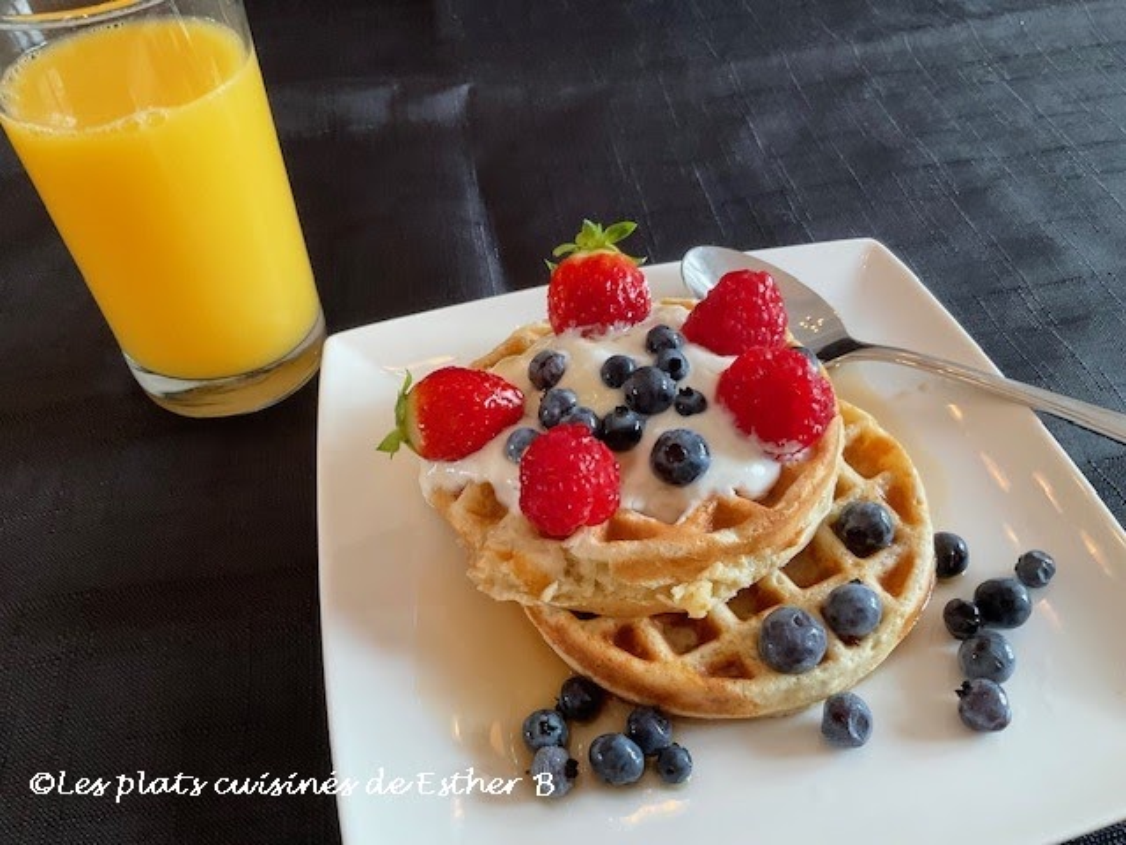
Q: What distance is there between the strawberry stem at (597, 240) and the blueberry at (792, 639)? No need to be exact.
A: around 12 cm
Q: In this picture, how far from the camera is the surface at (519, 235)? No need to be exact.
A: around 55 cm
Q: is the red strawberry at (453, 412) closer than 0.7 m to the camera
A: yes
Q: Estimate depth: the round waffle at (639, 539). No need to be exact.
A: around 37 cm
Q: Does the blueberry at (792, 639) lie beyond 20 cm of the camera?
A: yes
